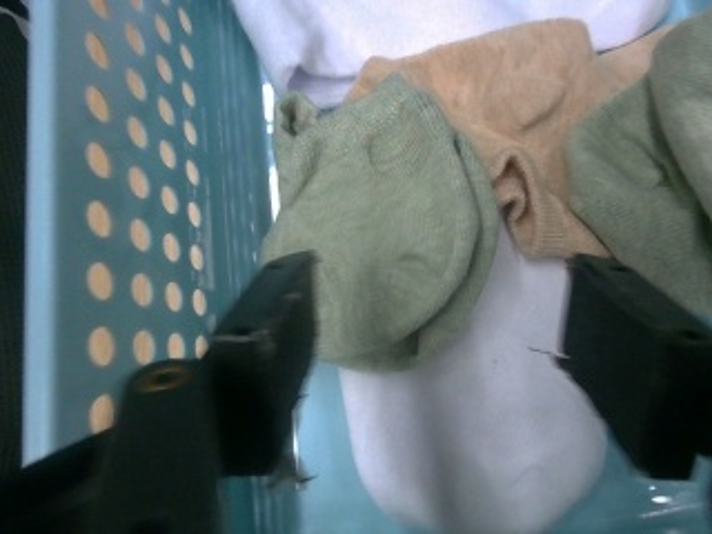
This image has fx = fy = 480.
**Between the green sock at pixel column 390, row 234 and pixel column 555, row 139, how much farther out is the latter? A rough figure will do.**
2 cm

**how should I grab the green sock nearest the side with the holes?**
Pinch a fold of the fabric and lift straight up, keeping the jaws clear of the basket wall and the socks around it.

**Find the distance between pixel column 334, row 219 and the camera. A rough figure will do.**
14 cm

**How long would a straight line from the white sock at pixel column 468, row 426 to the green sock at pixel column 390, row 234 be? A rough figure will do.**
6 cm

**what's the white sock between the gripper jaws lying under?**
Its upper part is under a green sock and the tan one.

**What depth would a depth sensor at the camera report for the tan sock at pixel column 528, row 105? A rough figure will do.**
15 cm

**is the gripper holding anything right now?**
No, the jaws are open with nothing clamped between them.

